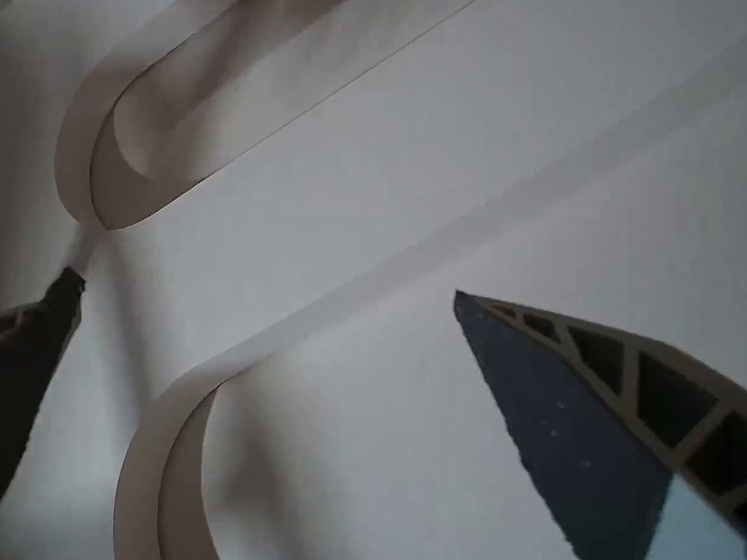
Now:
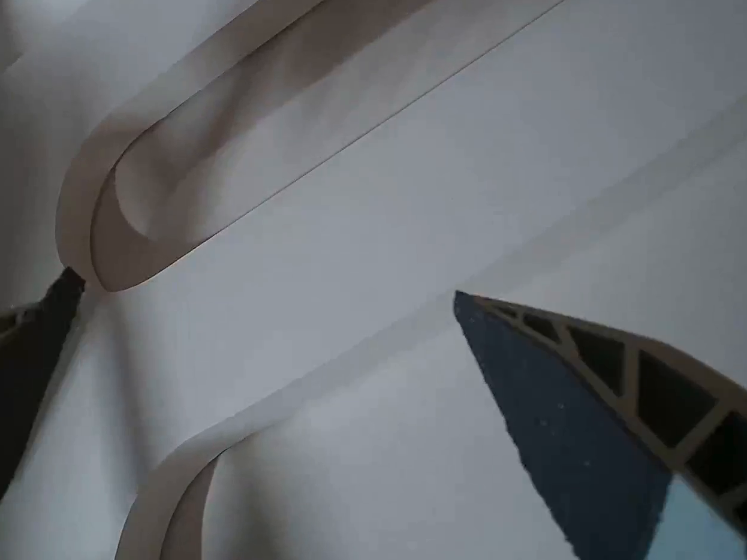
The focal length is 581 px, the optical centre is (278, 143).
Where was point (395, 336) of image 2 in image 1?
[390, 272]
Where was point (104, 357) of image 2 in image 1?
[105, 294]
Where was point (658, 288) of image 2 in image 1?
[651, 229]
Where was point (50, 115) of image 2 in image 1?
[47, 56]
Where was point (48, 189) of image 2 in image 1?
[46, 130]
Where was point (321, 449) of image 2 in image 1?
[316, 381]
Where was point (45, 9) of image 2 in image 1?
out of view
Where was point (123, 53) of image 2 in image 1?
out of view
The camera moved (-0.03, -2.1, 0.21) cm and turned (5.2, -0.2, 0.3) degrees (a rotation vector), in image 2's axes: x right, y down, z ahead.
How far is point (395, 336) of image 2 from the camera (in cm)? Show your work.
Match in image 1: (390, 272)
Lens distortion: small
With the camera's turn undone = (390, 272) rotated by (-5.2, 0.2, -0.3) degrees = (396, 328)
Parallax in y = 328 - 336 = -8 px, too small to triangulate
Estimated depth: about 135.0 cm
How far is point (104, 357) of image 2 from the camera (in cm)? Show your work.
Match in image 1: (105, 294)
Lens distortion: small
With the camera's turn undone = (105, 294) rotated by (-5.2, 0.2, -0.3) degrees = (103, 353)
Parallax in y = 353 - 357 = -4 px, too small to triangulate
Estimated depth: about 167.1 cm
